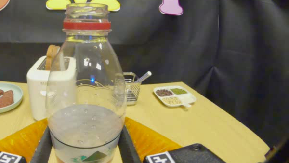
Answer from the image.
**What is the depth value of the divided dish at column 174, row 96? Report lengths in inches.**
23.8 inches

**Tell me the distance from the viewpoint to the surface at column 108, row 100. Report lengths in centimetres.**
9.7 centimetres

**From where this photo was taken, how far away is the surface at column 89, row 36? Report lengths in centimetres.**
8.5 centimetres

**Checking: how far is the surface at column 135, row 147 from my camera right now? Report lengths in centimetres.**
10.3 centimetres

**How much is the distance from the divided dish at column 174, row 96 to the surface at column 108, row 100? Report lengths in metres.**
0.529 metres

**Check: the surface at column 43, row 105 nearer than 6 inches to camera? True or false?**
false

